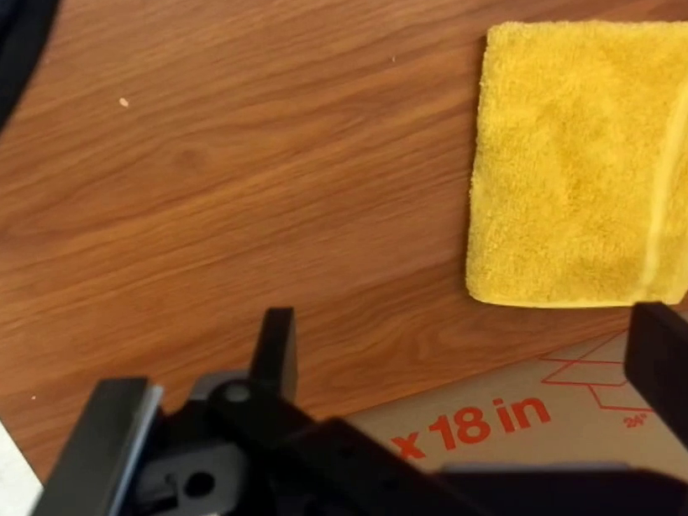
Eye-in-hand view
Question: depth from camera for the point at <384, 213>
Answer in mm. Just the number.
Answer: 425

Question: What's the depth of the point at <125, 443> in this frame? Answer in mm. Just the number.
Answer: 99

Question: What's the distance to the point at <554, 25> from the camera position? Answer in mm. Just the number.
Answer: 361

